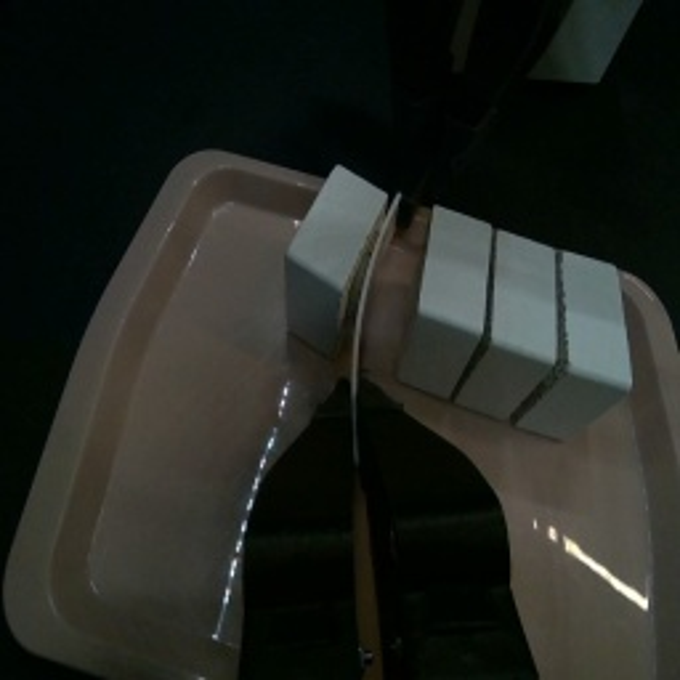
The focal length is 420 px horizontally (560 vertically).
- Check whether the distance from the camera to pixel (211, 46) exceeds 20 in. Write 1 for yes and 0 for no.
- 0
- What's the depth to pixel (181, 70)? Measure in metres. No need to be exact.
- Roughly 0.22 m from the viewpoint.
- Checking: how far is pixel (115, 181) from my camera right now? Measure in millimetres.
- Roughly 187 mm.
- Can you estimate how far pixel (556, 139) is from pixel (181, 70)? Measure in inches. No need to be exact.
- roughly 8 in
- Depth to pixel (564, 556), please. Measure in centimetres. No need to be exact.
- Somewhere near 15 cm.
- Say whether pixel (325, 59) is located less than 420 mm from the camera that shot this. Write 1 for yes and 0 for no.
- 1
